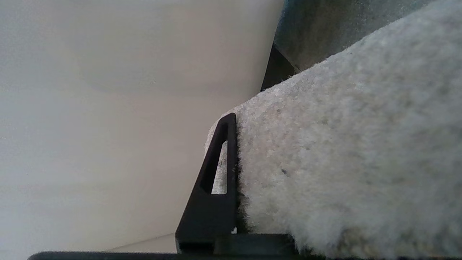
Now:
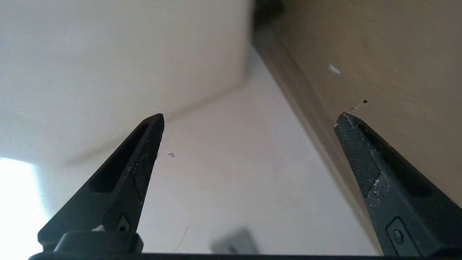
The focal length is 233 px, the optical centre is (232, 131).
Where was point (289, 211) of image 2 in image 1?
out of view
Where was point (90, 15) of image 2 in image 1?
[94, 188]
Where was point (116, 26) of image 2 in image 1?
[113, 193]
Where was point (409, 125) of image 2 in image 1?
out of view
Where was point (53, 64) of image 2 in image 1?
[45, 212]
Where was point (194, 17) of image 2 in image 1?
[182, 187]
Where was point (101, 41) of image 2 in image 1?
[95, 200]
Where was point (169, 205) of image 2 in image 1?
out of view
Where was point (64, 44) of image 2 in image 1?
[61, 202]
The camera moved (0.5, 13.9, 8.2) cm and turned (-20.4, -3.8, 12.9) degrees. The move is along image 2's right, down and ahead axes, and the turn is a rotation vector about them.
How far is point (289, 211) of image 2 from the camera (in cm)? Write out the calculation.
Same point in image 1: out of view, so can't triangulate
Depth ≈ 53.8 cm
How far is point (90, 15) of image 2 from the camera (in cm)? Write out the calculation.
Same point in image 1: (94, 188)
Lens distortion: small
Corrected for the turn = (94, 188) rotated by (20.4, 3.8, -12.9) degrees = (125, 129)
Parallax in y = 129 - 15 = 114 px
Pixels from centre = 129 - 131 = -2 px
Depth = (focal length * move down - pixels from centre * move ahead) / parallax = (233 * 13.9 - (-2) * 8.2) / 114 = (3238.7 - (-16.4)) / 114 = 3255.1 / 114 = 28.6 cm
